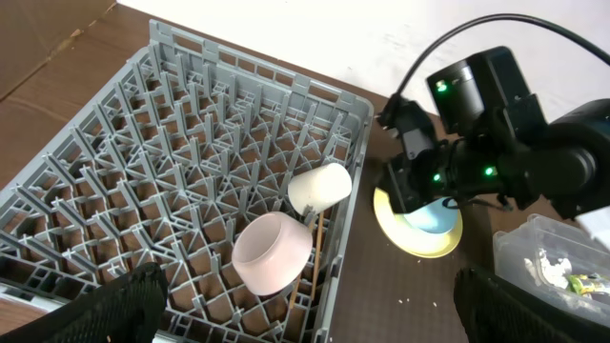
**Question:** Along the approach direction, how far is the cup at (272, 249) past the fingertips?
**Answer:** I'd say 9 inches.

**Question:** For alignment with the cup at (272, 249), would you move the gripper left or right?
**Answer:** Left!

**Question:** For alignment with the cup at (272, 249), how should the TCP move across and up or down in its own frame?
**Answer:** It's 2 inches to the left and 8 inches down.

